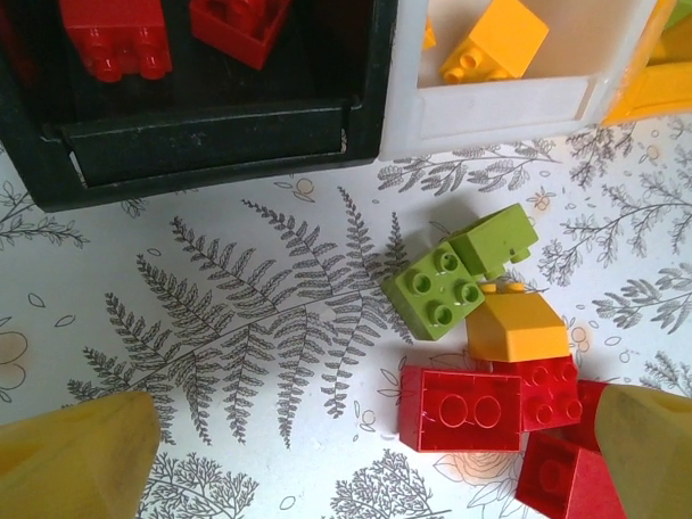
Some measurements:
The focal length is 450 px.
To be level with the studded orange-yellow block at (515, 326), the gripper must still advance 8.4cm.
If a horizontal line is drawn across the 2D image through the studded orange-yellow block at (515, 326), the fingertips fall below it.
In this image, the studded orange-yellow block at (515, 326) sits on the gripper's right.
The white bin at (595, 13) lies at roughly 19.8cm from the camera.
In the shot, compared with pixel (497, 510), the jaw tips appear higher.
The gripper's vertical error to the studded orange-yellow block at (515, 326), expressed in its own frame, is 4.0cm down.
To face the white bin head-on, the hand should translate 10.0cm to the right and 8.0cm up.
